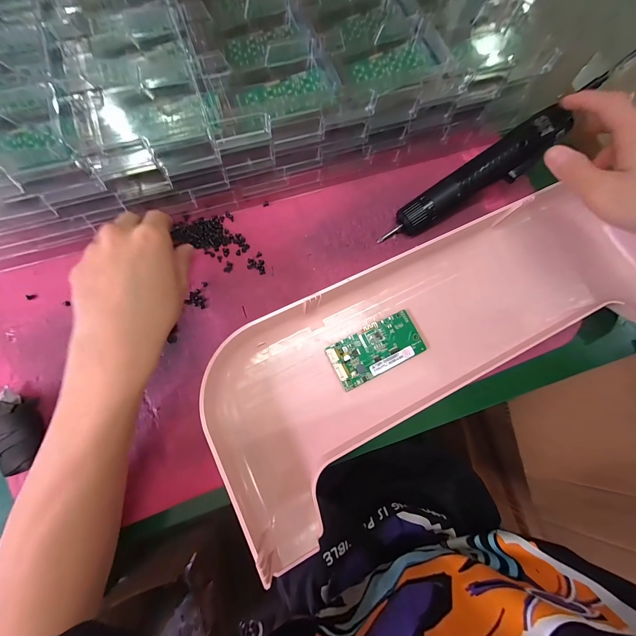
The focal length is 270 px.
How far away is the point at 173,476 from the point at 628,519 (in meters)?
0.562

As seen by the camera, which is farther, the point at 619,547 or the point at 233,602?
the point at 233,602

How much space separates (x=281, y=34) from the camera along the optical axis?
0.287 m

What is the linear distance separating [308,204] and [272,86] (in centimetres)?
11.4

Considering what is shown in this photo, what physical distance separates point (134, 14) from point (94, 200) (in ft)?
0.681

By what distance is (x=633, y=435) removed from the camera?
443mm

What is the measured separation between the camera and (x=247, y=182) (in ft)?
0.951

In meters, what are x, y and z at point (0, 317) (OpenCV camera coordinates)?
(-0.303, 0.000, 0.258)

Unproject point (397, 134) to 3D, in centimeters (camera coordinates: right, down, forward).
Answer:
(8.8, -20.5, 30.2)

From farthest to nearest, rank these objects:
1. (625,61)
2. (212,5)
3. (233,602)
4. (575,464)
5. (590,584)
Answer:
1. (233,602)
2. (575,464)
3. (212,5)
4. (625,61)
5. (590,584)

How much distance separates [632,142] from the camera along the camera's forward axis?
0.212 m

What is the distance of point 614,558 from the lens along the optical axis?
0.372 metres

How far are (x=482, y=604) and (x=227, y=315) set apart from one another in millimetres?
324

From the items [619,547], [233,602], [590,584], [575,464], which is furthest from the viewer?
[233,602]

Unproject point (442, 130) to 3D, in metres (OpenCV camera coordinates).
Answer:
(0.144, -0.216, 0.312)

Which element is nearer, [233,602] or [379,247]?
[379,247]

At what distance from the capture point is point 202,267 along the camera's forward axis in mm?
287

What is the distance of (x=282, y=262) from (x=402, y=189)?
0.174m

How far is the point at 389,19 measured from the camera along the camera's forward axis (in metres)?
0.299

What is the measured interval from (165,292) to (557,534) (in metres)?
0.663

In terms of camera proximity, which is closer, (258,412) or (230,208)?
(258,412)

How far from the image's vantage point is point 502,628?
19.4 centimetres

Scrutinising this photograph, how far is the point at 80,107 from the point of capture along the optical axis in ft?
0.804
